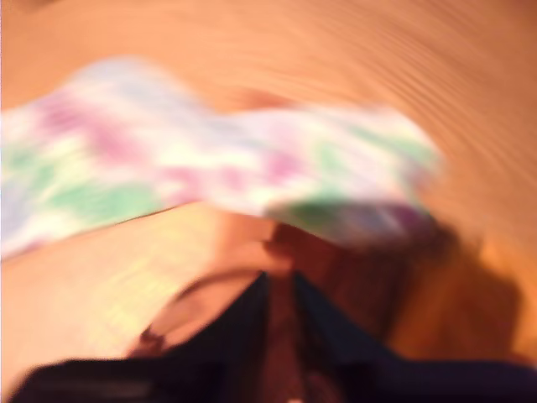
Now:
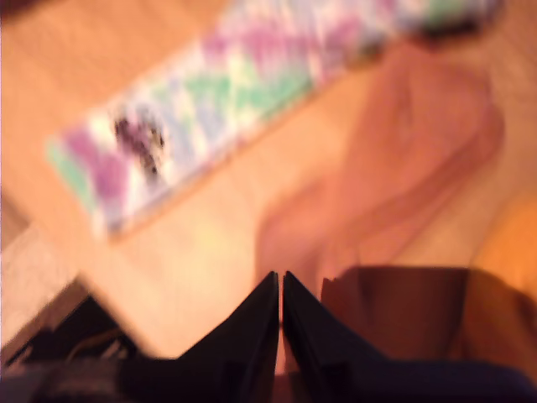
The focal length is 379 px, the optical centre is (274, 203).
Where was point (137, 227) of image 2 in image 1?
out of view
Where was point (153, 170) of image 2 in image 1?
out of view
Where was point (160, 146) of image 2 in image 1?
out of view
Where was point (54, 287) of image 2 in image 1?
out of view
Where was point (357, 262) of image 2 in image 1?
hidden
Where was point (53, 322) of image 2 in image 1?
out of view
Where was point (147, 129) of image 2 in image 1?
out of view
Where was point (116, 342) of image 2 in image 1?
out of view
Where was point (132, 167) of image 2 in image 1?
out of view
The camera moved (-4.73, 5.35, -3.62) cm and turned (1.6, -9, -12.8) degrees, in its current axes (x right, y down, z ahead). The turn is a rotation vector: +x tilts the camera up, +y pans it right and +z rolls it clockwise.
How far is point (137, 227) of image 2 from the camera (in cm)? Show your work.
Same point in image 1: out of view, so can't triangulate
Depth ≈ 23.6 cm
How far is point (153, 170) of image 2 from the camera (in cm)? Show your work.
Same point in image 1: out of view, so can't triangulate
Depth ≈ 23.5 cm
